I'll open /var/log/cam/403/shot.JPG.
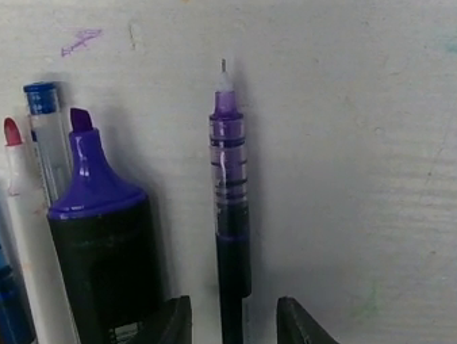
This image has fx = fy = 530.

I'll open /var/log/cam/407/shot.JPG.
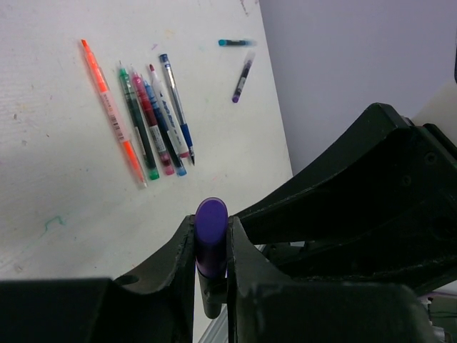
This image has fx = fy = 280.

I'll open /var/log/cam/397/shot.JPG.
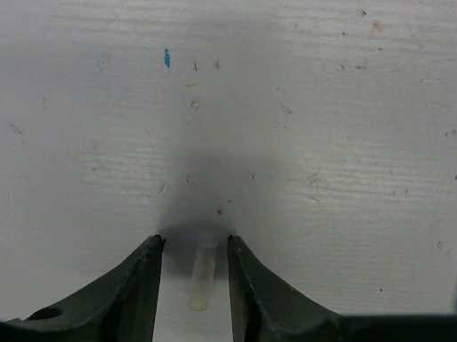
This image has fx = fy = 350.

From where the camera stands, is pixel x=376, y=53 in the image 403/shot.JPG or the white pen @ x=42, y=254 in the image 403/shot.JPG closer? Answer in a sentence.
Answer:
That's pixel x=376, y=53 in the image 403/shot.JPG.
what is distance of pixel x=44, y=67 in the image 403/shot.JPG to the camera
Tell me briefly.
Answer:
14.9 centimetres from the camera.
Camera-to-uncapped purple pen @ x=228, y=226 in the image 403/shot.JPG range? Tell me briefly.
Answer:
14.5 centimetres from the camera.
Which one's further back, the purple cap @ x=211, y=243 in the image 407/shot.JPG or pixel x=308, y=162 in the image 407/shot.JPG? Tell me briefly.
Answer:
Probably pixel x=308, y=162 in the image 407/shot.JPG.
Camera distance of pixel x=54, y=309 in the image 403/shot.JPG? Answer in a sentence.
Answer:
It's 16.2 centimetres away.
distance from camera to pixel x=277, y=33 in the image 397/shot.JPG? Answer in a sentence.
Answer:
I'd estimate 12.3 centimetres.
